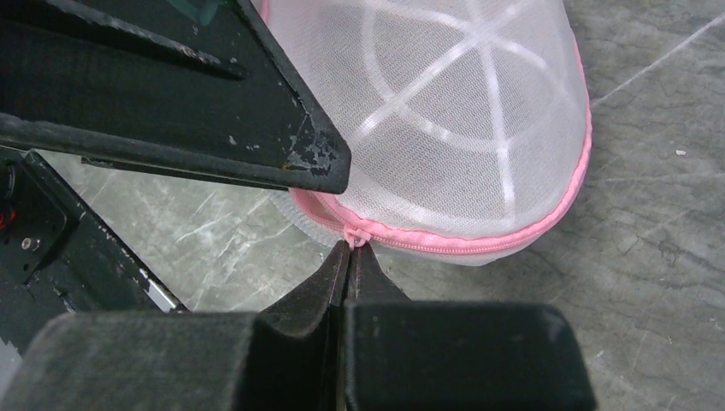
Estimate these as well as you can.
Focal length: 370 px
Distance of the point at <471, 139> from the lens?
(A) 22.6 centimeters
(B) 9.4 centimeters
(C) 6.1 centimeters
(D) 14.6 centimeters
(D) 14.6 centimeters
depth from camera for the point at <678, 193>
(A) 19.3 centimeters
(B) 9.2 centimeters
(A) 19.3 centimeters
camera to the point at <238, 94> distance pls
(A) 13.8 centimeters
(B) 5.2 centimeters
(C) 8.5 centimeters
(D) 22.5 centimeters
(C) 8.5 centimeters
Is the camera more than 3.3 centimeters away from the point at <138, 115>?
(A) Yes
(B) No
(A) Yes
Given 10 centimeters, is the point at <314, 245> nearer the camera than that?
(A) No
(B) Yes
(A) No
